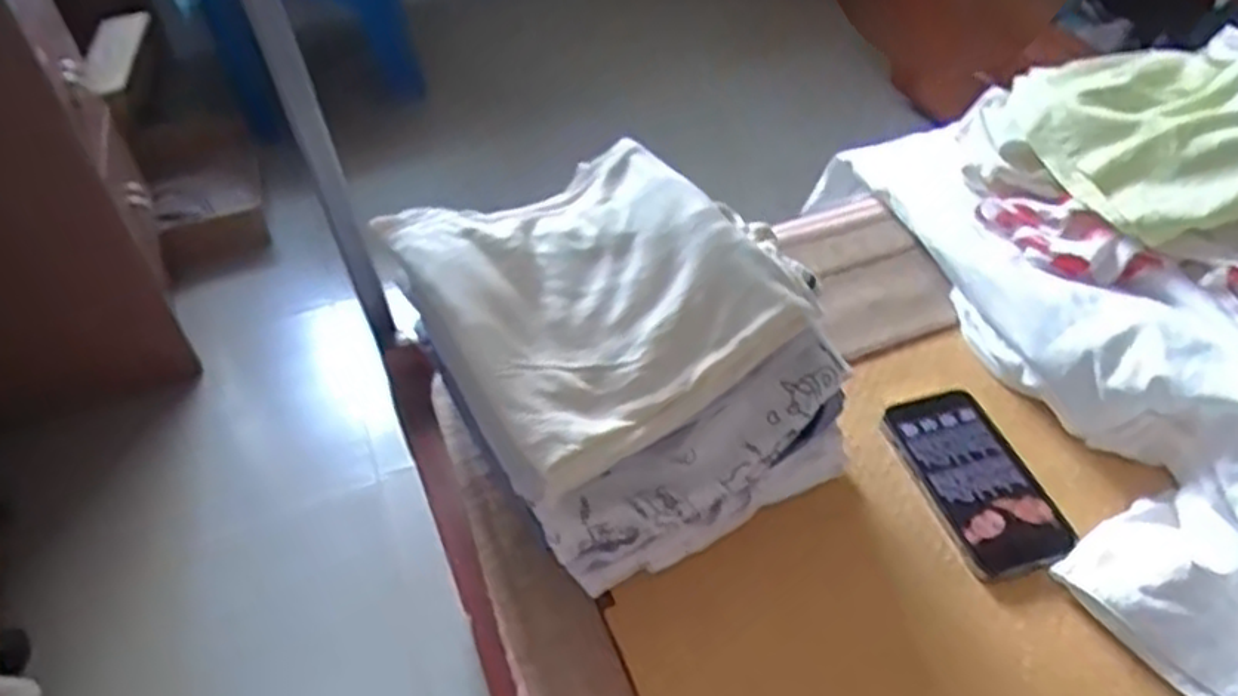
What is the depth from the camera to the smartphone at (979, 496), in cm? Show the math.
Opposite edges: (910, 399), (1037, 569)
Real size parallel to the image plane ~ 14.9 cm
Size in pixels = sqrt((1037 - 910)**2 + (569 - 399)**2) = 212 px
Focal length ~ 910 px
Depth = focal length * real size / size in pixels = 910 * 14.9 / 212 = 64.0 cm
